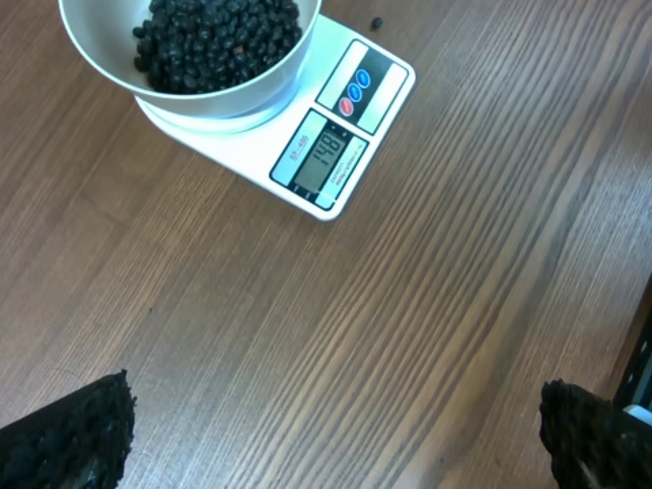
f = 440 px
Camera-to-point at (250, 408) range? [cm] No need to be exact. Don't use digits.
thirty-four centimetres
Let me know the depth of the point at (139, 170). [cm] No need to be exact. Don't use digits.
thirty-seven centimetres
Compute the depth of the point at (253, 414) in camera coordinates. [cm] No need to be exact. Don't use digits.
thirty-three centimetres
